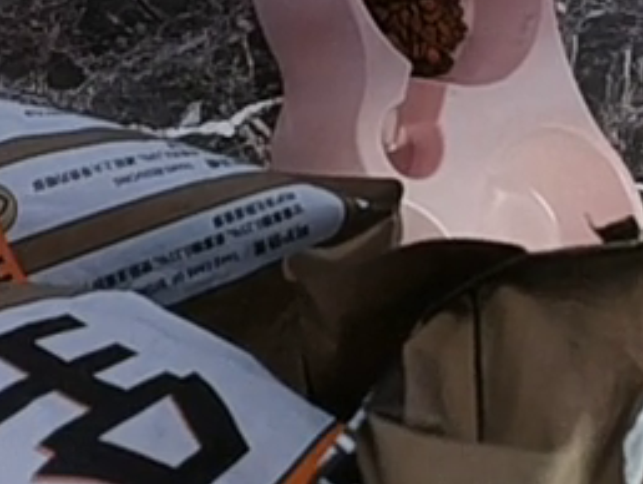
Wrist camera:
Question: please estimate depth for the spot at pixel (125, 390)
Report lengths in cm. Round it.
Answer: 12 cm.

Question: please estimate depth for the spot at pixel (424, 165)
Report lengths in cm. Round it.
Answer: 37 cm.

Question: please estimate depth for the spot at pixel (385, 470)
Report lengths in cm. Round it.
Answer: 8 cm.

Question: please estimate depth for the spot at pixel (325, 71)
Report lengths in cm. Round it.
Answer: 37 cm.

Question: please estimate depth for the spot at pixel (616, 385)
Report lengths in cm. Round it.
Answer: 8 cm.

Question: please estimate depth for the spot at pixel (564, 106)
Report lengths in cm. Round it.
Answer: 42 cm.

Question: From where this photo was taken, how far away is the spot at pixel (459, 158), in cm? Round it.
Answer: 38 cm.

